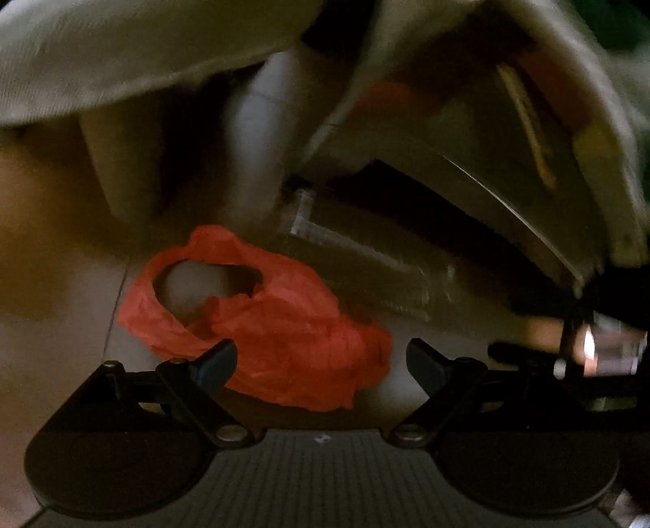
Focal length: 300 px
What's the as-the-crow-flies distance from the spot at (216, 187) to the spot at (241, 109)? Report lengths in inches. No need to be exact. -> That's roughly 3 inches.
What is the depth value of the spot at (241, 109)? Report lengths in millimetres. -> The depth is 244 millimetres.
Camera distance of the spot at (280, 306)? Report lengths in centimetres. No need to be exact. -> The spot at (280, 306) sits about 16 centimetres away.
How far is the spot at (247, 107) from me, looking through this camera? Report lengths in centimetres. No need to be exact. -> 25 centimetres from the camera.
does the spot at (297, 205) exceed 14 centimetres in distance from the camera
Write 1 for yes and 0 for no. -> 1
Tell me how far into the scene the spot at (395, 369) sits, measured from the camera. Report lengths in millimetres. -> That's 256 millimetres.
